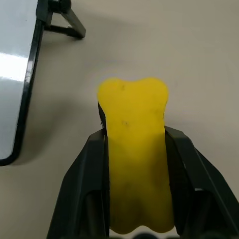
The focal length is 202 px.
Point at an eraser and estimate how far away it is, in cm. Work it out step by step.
Position in the image: (136, 152)
Opposite edges: (132, 81), (138, 226)
Apparent span = √((138 − 132)² + (226 − 81)²) = 145 px
Actual span ≈ 6.1 cm
Depth = focal length × actual span / apparent span = 202 × 6.1 / 145 = 8.5 cm
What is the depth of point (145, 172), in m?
0.079
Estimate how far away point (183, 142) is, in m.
0.077
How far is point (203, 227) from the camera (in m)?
0.063
